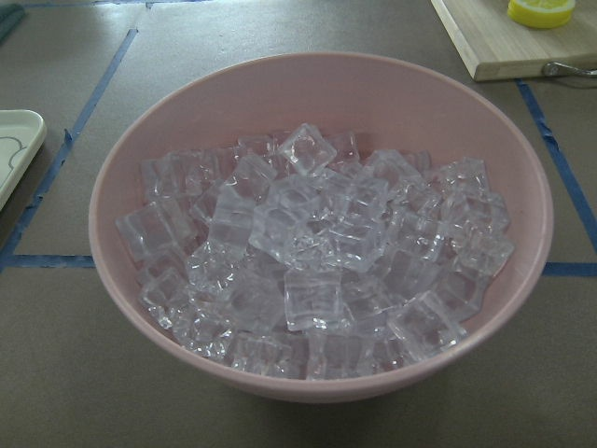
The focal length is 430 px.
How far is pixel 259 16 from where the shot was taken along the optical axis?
505 mm

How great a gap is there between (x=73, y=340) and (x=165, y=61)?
309 mm

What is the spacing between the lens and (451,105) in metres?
0.238

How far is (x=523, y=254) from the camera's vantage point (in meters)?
0.186

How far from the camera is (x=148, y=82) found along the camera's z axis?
16.82 inches

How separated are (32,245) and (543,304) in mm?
337

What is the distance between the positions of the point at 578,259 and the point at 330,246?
171mm

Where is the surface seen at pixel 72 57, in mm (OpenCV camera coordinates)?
(-245, -183, 467)

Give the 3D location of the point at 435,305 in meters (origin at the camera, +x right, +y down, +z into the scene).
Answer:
(0.057, 0.033, 0.182)

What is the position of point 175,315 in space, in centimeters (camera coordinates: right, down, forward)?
(-5.1, 3.7, 18.1)

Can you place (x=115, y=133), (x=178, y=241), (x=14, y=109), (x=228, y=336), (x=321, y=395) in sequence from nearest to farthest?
1. (x=321, y=395)
2. (x=228, y=336)
3. (x=178, y=241)
4. (x=115, y=133)
5. (x=14, y=109)

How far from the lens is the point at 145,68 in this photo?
444 mm

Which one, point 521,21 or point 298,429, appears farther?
point 521,21

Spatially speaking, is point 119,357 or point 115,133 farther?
point 115,133

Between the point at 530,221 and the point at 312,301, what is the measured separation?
0.103m

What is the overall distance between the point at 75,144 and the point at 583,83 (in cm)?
45.4

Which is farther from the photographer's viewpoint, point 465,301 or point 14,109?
point 14,109

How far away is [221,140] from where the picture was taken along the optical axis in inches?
10.39

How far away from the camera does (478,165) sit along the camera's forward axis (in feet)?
0.750

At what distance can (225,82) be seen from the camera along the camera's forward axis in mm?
255

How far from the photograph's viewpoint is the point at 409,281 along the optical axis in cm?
21.0

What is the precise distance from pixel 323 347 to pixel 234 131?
0.149 meters

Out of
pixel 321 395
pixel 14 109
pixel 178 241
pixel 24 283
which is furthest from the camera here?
pixel 14 109
